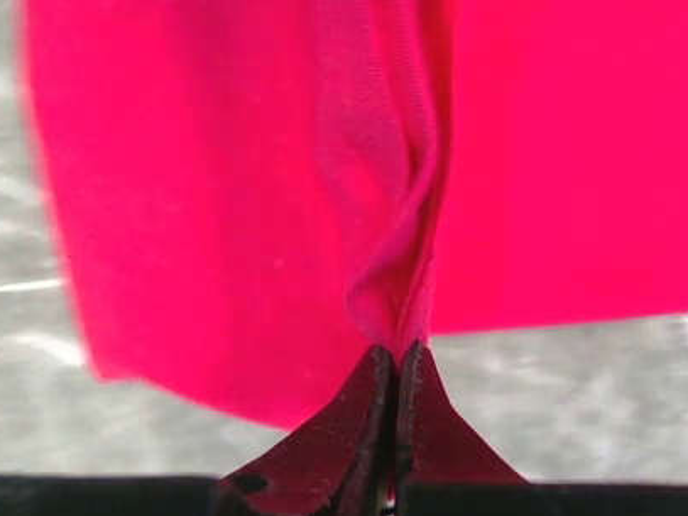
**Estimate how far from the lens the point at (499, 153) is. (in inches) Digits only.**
8.1

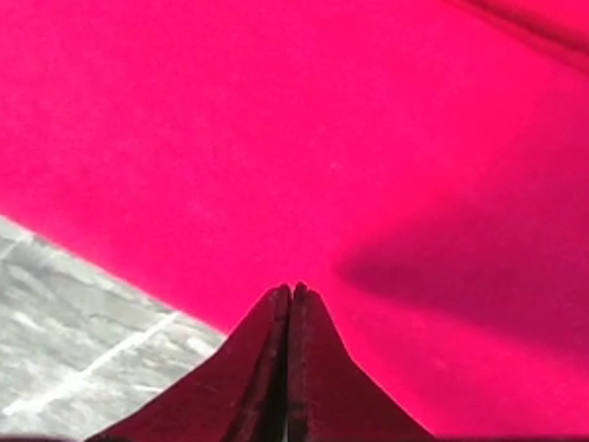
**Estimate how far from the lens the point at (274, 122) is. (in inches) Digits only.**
5.8

